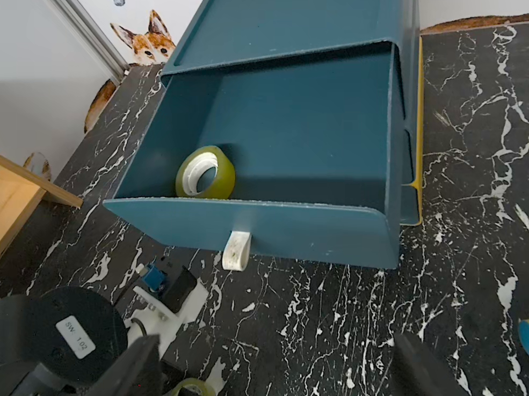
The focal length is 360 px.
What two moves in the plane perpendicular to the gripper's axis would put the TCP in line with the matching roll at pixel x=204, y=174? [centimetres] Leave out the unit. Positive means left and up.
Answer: 6.4, -6.9
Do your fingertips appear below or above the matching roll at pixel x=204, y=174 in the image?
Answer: below
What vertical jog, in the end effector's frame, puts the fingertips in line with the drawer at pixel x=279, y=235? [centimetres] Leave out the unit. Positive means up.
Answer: -5.1
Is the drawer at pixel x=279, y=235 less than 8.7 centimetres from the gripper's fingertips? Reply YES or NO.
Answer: NO
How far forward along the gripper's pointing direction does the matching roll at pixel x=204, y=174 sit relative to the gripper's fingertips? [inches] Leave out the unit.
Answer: 8.0
